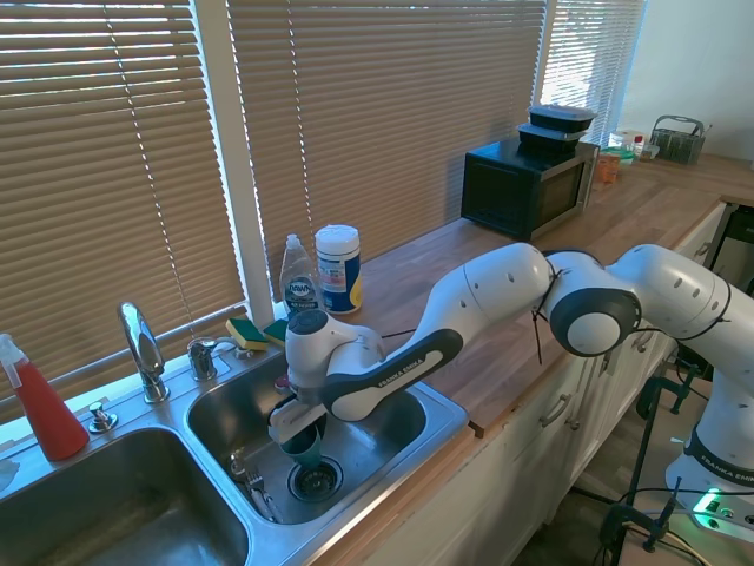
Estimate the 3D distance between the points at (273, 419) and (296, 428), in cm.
6.4
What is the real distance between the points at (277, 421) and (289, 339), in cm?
17.2
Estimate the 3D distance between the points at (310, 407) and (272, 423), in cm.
8.1
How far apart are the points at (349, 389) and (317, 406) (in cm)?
22.2
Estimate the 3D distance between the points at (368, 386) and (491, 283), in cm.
25.0
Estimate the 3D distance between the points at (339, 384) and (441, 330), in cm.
18.6
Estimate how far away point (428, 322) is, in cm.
73.5
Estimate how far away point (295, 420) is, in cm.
91.6
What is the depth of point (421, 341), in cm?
72.6
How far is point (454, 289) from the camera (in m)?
0.73
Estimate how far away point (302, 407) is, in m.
0.91
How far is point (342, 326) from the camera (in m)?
0.84
